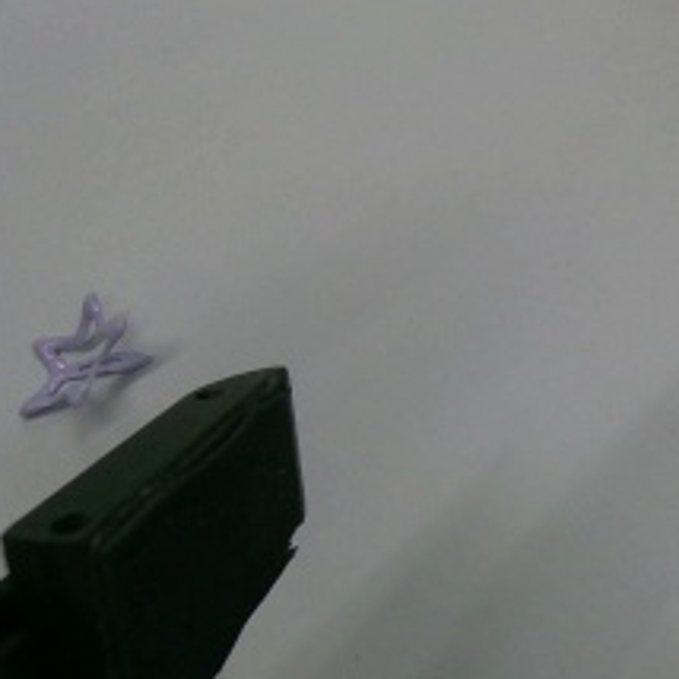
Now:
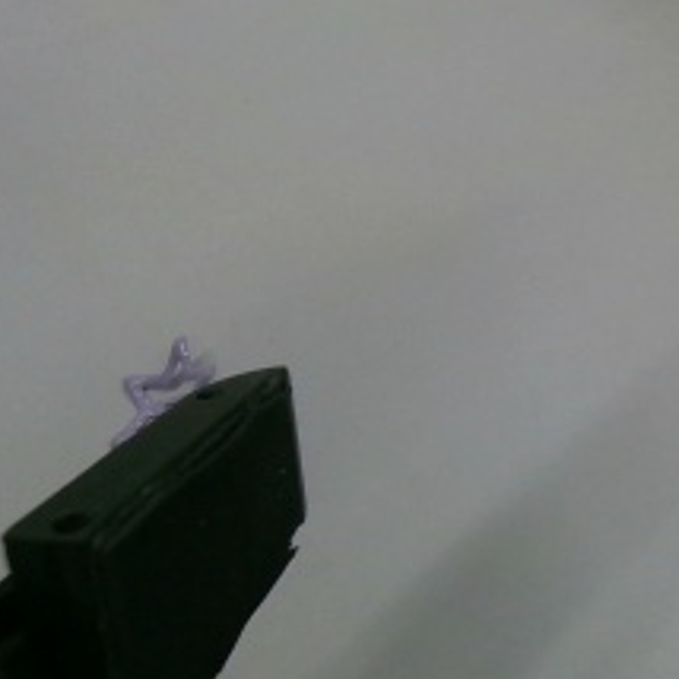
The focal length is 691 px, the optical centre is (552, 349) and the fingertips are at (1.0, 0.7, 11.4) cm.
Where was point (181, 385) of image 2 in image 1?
[96, 347]
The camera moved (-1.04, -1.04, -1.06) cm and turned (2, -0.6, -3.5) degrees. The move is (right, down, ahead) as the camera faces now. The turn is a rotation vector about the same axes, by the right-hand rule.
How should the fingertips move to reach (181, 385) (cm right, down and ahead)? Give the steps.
Same point in image 1: (96, 347)
Lens distortion: small
Corrected for the turn = (96, 347) rotated by (-2, 0.6, 3.5) degrees = (107, 344)
Disparity in x = 107 - 181 = -74 px
Pixels from centre = 107 - 552 = -445 px
Depth = (focal length × move right - pixels from centre × move ahead) / disparity = (691 × (-1.04) - (-445) × (-1.06)) / (-74) = (-718.64 - 471.7) / (-74) = -1190.34 / (-74) = 16.1 cm
Right of the camera = (x - centre x) × depth / focal length = (181 - 552) × 16.1 / 691 = -8.6 cm
Down from the camera = (y - centre y) × depth / focal length = (385 - 349) × 16.1 / 691 = 0.8 cm
Offset = (right, down, depth) - fingertips = (-8.6, 0.8, 16.1) - (1.0, 0.7, 11.4) = (-9.6, 0.1, 4.7) cm
Is that point where the fingertips would close? no
